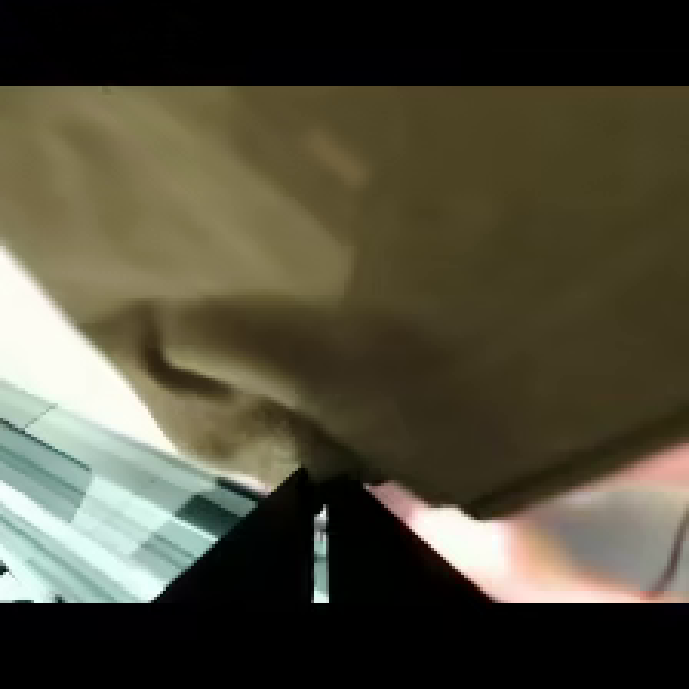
Q: I want to know how far the surface at (x=179, y=582) is from the camera. In centimetres, please.
A: Approx. 10.6 cm.
Q: Which object, the surface at (x=333, y=478) or the surface at (x=238, y=530), has more distance to the camera?
A: The surface at (x=333, y=478).
